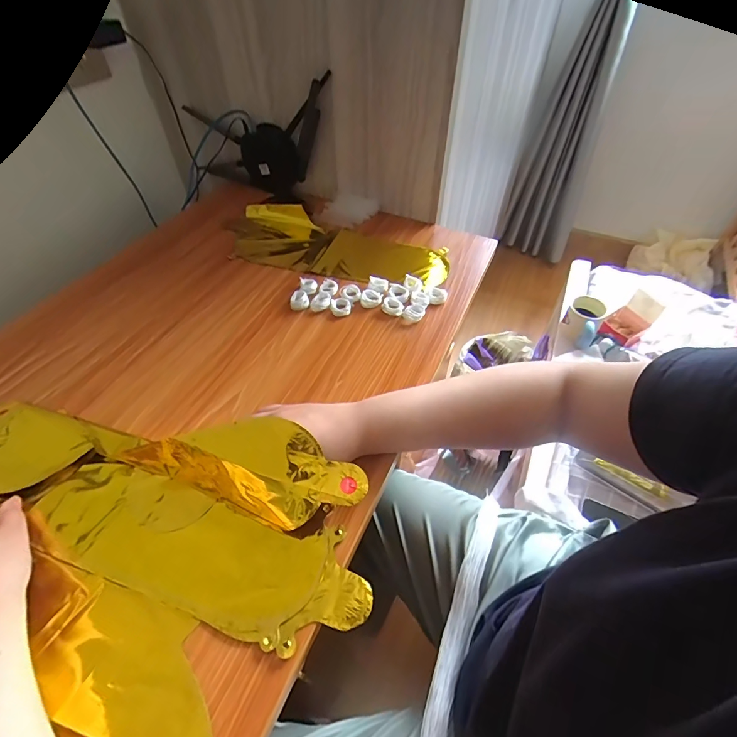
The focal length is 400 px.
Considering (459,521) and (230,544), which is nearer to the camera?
(230,544)

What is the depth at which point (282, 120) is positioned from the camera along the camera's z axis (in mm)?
696

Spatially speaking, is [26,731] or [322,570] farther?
[322,570]

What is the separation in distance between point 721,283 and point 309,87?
67.94 inches

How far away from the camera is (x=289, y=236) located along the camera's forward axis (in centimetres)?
71.6

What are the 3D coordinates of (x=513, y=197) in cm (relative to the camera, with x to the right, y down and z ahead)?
(67.3, -79.3, 185.1)

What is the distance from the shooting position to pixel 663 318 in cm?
97.9

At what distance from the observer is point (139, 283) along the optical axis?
0.597 metres

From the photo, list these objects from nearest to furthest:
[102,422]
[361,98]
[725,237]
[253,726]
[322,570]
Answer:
[253,726] → [322,570] → [102,422] → [361,98] → [725,237]

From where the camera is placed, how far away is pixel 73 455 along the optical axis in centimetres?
41.0

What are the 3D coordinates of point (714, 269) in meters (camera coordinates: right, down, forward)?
(1.299, -0.372, 1.502)

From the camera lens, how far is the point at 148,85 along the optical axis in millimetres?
752

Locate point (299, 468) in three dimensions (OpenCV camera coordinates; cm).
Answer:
(-6.3, 9.0, 36.0)

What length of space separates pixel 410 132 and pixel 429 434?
48.6cm

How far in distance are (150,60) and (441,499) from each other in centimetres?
90.8

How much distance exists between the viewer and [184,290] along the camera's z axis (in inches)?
23.31

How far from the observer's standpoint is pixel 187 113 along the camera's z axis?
2.505 ft

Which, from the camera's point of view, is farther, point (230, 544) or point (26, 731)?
point (230, 544)

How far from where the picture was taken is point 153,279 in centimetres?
60.8

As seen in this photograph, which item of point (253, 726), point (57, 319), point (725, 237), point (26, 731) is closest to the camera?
point (26, 731)

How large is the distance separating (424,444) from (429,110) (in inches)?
19.67

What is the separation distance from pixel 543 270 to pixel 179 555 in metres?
1.657

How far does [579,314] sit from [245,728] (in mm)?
962
